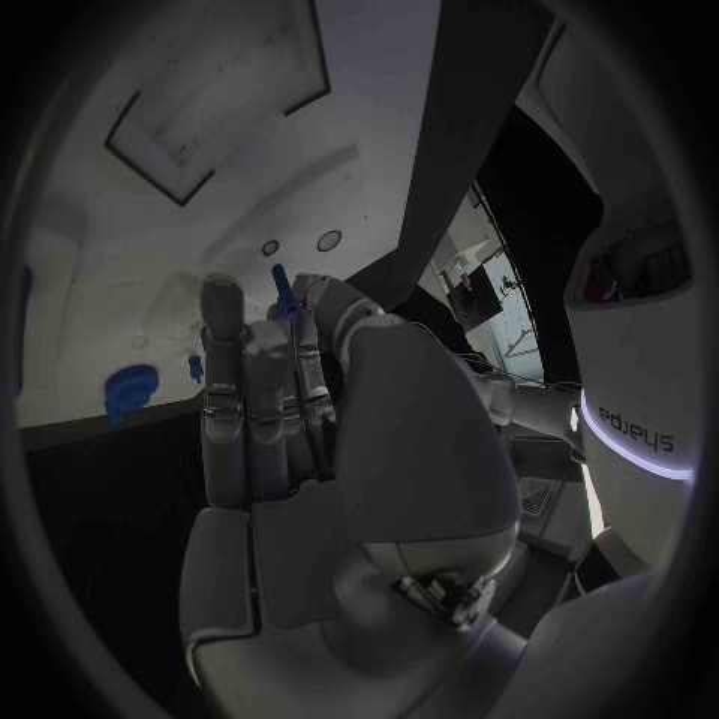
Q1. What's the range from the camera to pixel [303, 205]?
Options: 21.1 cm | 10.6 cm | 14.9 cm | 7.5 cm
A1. 10.6 cm

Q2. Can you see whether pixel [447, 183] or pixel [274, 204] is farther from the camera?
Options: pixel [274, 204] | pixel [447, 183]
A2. pixel [447, 183]

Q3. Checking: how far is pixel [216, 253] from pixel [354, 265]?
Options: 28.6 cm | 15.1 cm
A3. 15.1 cm

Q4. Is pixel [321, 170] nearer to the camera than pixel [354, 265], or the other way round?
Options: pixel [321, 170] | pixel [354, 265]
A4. pixel [321, 170]

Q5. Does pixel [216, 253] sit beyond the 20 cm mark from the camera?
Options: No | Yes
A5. No

